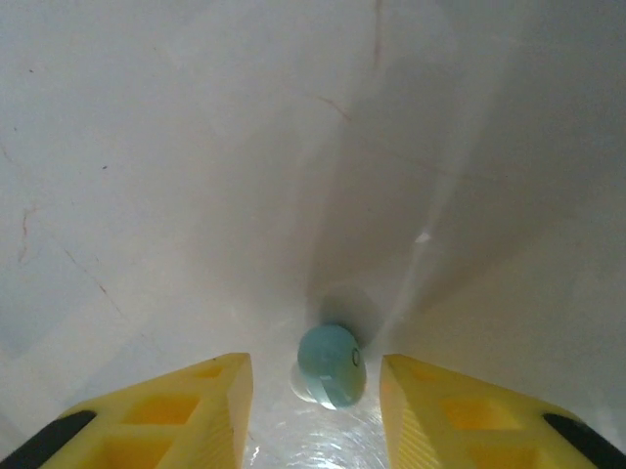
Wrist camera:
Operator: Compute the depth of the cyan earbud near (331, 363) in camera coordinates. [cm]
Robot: 9 cm
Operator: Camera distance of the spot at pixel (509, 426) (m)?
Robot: 0.06 m
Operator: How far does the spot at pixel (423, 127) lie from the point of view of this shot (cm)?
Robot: 6 cm
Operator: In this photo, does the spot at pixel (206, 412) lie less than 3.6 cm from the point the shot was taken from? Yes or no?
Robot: no
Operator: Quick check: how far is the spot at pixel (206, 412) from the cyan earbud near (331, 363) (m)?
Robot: 0.03 m
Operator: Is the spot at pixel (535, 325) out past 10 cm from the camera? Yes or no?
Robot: no
